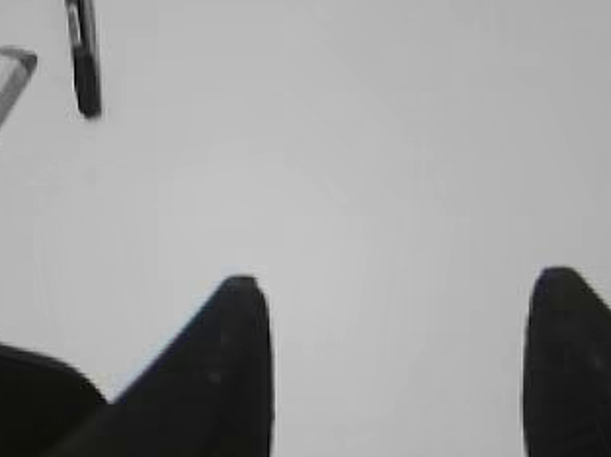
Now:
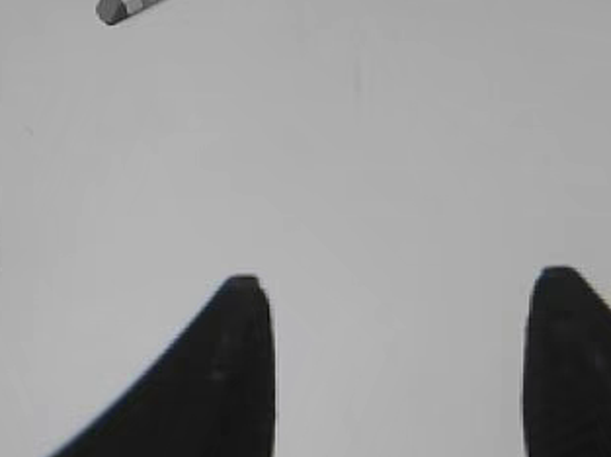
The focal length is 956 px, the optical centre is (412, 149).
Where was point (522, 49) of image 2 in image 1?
out of view
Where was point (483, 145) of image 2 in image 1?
[606, 56]
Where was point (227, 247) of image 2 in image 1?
[331, 128]
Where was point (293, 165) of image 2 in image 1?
[406, 51]
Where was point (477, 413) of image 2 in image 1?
hidden
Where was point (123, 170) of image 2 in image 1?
[235, 34]
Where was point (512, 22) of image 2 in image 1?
out of view
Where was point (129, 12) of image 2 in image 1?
out of view
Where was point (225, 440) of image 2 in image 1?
on the gripper
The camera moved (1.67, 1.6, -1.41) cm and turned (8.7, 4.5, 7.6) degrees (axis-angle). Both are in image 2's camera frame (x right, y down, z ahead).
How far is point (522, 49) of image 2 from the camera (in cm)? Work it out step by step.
Same point in image 1: out of view, so can't triangulate
Depth by eye ~ 46.1 cm
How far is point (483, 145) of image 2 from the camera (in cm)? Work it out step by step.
Same point in image 1: (606, 56)
Lens distortion: small
Corrected for the turn = (606, 56) rotated by (-8.7, -4.5, -7.6) degrees = (524, 182)
Shift in x = 524 - 483 = 41 px
Pixels from centre = 524 - 412 = 112 px
Depth = (focal length * move right - pixels from centre * move ahead) / shift = (956 * 1.67 - 112 * (-1.41)) / 41 = (1596.52 - (-157.92)) / 41 = 1754.44 / 41 = 42.8 cm
